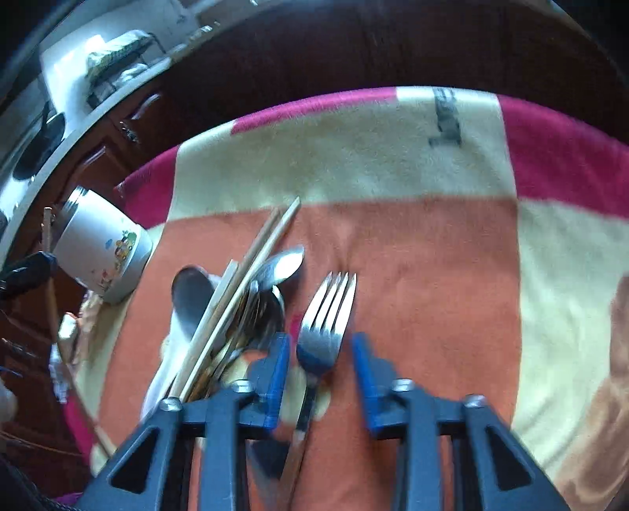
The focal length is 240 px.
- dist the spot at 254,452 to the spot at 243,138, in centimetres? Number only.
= 25.1
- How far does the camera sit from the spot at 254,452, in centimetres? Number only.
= 10.9
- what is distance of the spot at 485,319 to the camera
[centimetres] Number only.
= 10.6
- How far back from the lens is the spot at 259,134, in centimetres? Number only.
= 18.9
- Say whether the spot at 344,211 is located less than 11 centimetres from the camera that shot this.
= No
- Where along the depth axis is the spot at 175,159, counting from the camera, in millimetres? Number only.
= 238
